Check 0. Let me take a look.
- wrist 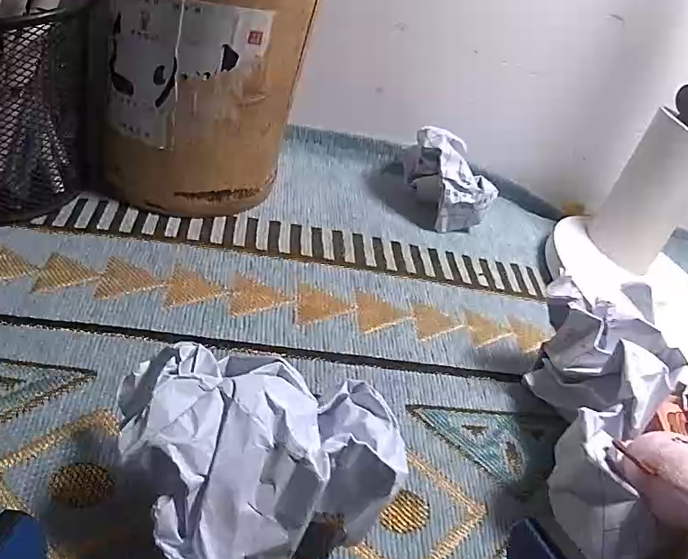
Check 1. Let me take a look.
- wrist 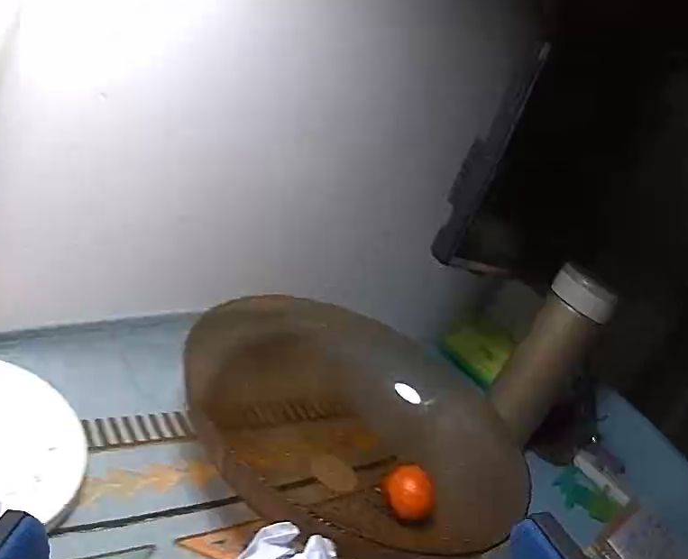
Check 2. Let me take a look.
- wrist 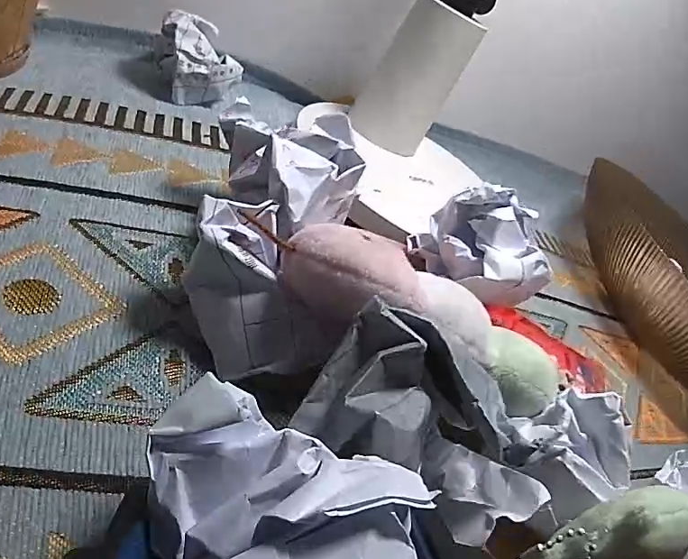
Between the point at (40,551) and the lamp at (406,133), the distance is 30.5 centimeters.
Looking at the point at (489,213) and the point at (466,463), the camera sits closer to the point at (466,463).
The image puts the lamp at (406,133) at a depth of 34.3 centimeters.
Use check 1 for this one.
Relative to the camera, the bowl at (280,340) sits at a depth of 45.6 centimeters.
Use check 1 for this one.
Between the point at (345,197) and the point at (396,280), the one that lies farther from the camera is the point at (396,280).
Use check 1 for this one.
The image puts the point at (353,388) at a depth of 48.4 centimeters.
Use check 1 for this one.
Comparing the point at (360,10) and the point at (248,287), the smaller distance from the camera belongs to the point at (360,10).
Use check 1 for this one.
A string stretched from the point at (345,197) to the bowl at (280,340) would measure 14.3 centimeters.
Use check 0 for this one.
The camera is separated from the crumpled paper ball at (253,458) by 10.3 centimeters.
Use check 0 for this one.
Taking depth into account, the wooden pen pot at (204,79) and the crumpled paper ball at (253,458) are 16.8 centimeters apart.
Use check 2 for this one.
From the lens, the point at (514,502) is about 13.7 centimeters away.
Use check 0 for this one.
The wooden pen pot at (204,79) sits 21.5 centimeters from the camera.
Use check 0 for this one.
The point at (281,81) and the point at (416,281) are 11.3 centimeters apart.
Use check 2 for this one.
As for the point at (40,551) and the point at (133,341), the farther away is the point at (133,341).
